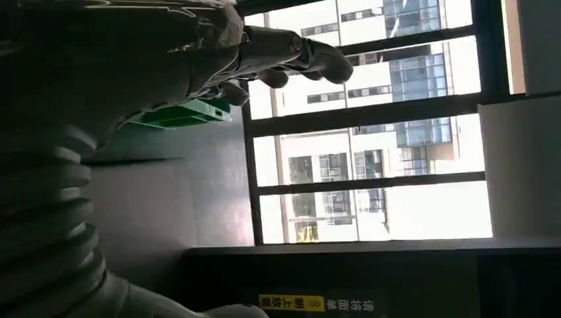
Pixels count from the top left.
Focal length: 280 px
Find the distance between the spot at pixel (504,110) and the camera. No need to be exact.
1.8 m
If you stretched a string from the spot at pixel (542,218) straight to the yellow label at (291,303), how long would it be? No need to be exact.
2.1 m
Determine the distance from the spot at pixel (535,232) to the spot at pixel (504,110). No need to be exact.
0.8 m
